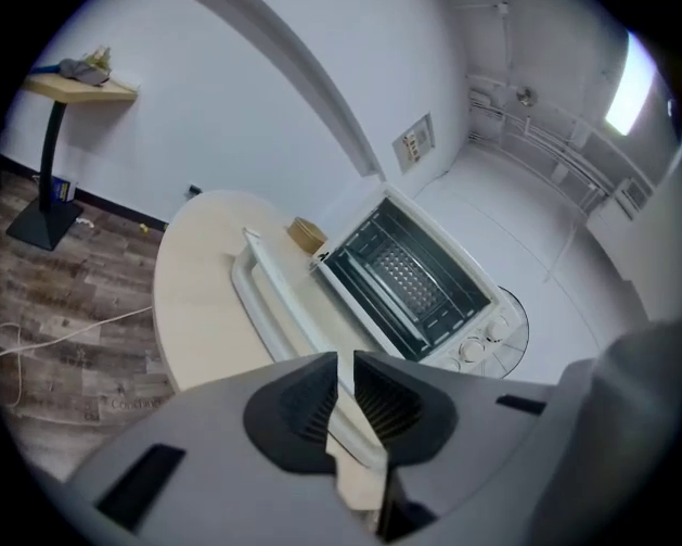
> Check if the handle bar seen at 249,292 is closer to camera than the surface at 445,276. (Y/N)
Y.
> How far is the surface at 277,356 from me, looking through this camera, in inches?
5.5 inches.
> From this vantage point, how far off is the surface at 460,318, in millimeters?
277 millimeters.
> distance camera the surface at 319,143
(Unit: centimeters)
95.1 centimeters.
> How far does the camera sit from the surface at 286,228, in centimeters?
47.6 centimeters.
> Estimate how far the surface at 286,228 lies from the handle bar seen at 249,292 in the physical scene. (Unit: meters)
0.352 meters.
